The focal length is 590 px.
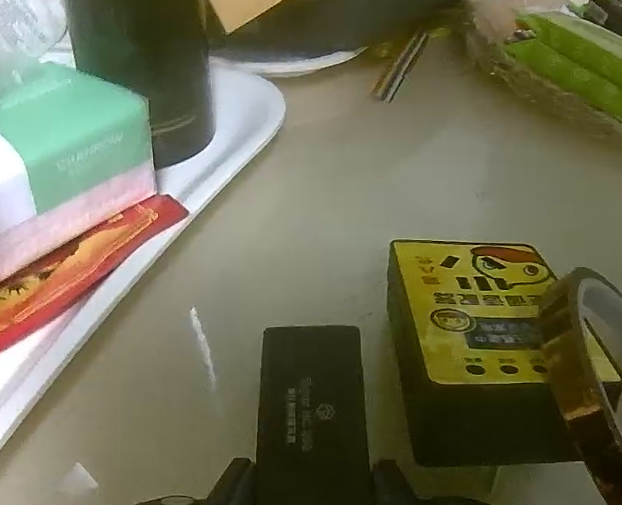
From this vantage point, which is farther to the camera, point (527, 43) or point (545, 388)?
point (527, 43)

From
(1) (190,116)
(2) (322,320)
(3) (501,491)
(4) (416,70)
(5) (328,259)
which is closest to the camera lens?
(3) (501,491)

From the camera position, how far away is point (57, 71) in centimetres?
23.4

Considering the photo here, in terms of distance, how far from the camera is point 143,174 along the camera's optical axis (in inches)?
9.20

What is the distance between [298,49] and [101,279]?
0.658ft

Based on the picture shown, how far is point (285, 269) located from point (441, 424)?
113 millimetres

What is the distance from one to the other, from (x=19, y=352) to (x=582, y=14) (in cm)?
41.3

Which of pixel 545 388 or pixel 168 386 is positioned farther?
pixel 168 386

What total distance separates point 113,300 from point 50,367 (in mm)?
32

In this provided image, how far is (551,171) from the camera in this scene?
0.935 feet

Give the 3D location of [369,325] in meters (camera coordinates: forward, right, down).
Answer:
(0.211, 0.021, 0.026)

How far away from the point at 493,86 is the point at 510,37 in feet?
0.112

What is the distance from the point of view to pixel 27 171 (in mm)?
191

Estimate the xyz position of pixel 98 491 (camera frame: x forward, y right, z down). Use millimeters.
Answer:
(162, -66, 72)

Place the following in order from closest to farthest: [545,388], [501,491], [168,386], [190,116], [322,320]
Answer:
[545,388]
[501,491]
[168,386]
[322,320]
[190,116]

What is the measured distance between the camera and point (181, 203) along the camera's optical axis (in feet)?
0.774

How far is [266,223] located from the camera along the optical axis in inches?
9.94

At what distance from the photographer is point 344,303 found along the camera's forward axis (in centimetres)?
21.9

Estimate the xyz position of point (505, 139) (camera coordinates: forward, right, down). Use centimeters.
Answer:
(30.7, 10.5, -6.4)

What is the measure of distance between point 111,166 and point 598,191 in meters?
0.229

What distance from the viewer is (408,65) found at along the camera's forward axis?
36.6 centimetres

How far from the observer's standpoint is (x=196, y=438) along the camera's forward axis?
177 mm
